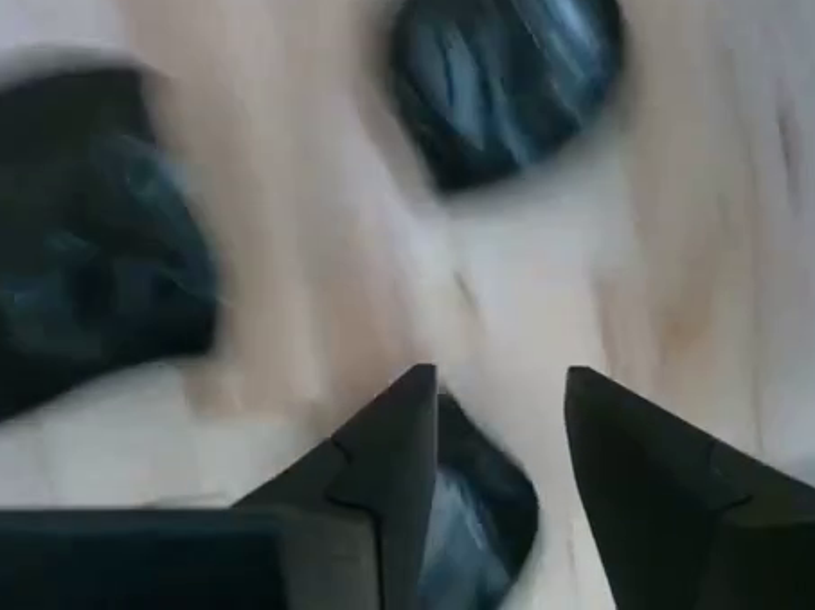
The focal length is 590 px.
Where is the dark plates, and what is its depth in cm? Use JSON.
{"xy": [501, 63], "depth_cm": 18.9}
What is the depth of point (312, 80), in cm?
19.8
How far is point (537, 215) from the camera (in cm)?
22.3
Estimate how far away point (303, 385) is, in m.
0.20
